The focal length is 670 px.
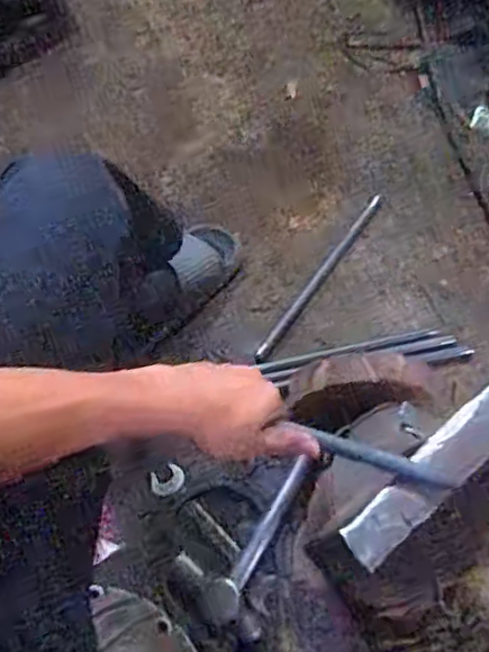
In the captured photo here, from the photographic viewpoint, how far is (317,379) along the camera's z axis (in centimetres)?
81.2

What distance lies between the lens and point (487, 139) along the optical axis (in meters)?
1.129

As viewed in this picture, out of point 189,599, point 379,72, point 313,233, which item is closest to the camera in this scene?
point 189,599

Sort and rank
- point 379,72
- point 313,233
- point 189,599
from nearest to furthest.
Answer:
point 189,599 < point 313,233 < point 379,72

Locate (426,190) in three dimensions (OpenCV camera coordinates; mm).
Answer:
(299, -221, 1108)

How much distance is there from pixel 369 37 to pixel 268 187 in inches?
13.97

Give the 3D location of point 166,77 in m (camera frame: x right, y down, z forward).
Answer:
(-0.138, -0.439, 1.196)

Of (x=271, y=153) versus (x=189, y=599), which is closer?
(x=189, y=599)

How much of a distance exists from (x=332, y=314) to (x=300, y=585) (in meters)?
0.382

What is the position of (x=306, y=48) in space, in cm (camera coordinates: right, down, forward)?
(11.0, -49.4, 120.8)

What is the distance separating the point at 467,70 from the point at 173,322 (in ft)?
2.191

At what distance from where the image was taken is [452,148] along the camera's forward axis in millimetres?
1135

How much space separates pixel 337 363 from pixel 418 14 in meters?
0.738

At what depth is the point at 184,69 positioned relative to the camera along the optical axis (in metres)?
1.198

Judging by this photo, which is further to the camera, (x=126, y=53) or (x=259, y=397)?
(x=126, y=53)

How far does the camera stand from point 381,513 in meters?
0.557

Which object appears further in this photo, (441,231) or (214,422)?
(441,231)

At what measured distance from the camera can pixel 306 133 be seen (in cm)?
115.5

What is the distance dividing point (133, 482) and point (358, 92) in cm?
75.7

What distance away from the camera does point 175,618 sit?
82.6 centimetres

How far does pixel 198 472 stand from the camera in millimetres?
932

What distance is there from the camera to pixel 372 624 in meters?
0.843

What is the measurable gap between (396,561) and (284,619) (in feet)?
0.533
